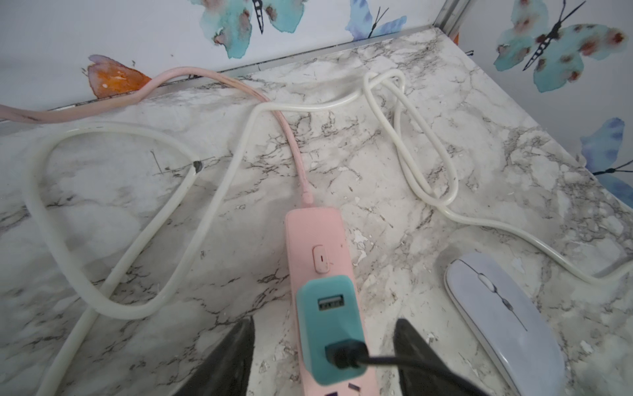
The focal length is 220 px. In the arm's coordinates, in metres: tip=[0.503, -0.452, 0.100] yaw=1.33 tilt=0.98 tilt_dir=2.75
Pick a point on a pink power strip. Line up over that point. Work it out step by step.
Pink power strip: pixel (315, 237)
Spot straight below the gripper: (297, 328)
Offset right in the image ≈ 0.006 m
Offset up in the image ≈ 0.054 m
Image right, in the arm's axes = (cos(yaw), sin(yaw)) = (cos(1.33), sin(1.33)) = (0.238, 0.971)
Image up, in the arm's axes = (-sin(yaw), cos(yaw)) = (-0.971, 0.238)
Move = offset right * image right + offset up * image up = 0.006 * (0.238, 0.971) + 0.054 * (-0.971, 0.238) = (-0.051, 0.019) m
New position = tip + move = (0.503, -0.452) + (-0.051, 0.019) = (0.452, -0.433) m
Length of the move = sqrt((-0.051)^2 + 0.019^2) = 0.054 m
Lined up before moving (within 0.02 m)? 0.054 >= 0.02, so no
